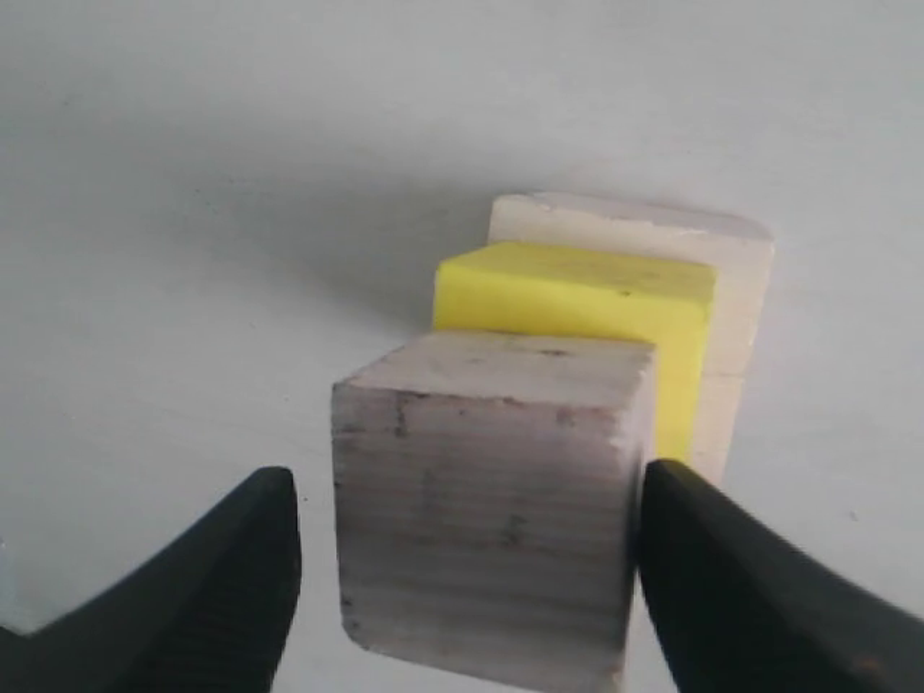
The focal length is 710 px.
**What advance is still needed to bring the fingertips level with the bright yellow cube seen at (506, 288)?
(a) 50 millimeters
(b) 24 millimeters**
a

**How far apart are the fingertips and the smallest pale cube seen at (493, 451)?
(a) 14 millimeters
(b) 26 millimeters
(c) 46 millimeters**
a

**What's the left-right and up-down distance between where the gripper is pointing and the bright yellow cube seen at (506, 288)?
(a) right 9 millimeters, up 24 millimeters
(b) right 9 millimeters, down 24 millimeters**
a

